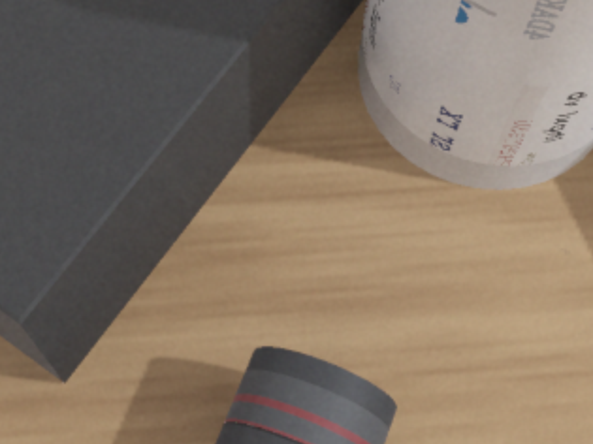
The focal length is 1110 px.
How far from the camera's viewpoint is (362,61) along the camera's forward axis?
276 millimetres

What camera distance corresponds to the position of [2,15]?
0.229 m

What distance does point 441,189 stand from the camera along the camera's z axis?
0.275 meters

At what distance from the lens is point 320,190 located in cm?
27.4

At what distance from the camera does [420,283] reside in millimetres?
267

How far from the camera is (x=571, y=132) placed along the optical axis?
0.816 ft

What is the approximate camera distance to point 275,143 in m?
0.278
